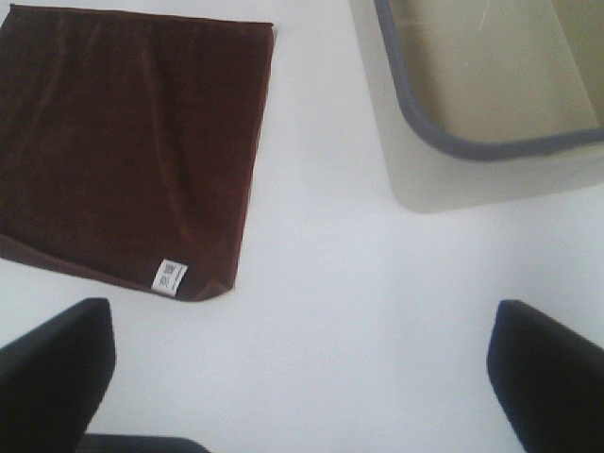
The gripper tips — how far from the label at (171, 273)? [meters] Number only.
0.368

